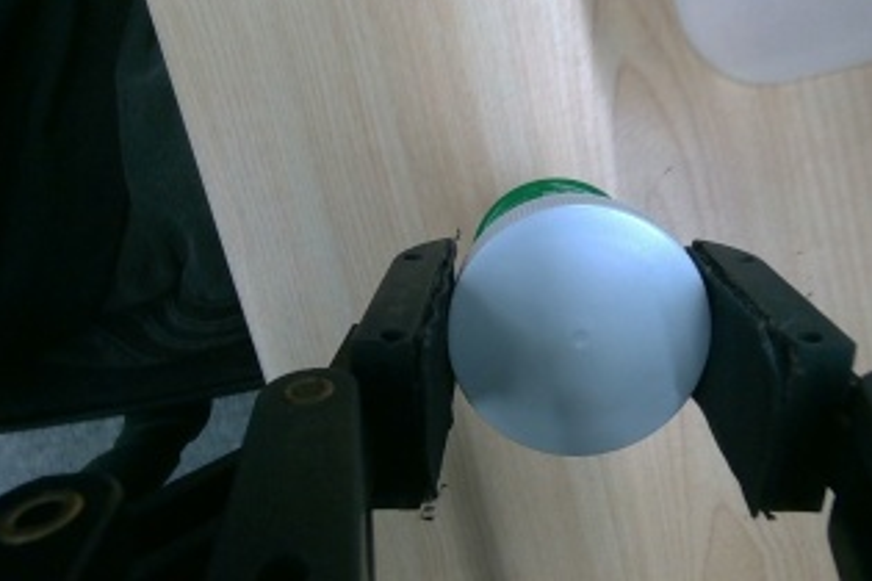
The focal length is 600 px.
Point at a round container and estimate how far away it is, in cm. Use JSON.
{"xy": [579, 338], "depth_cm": 8.8}
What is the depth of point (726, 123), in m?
0.185
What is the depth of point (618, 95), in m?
0.183
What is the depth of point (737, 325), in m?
0.082
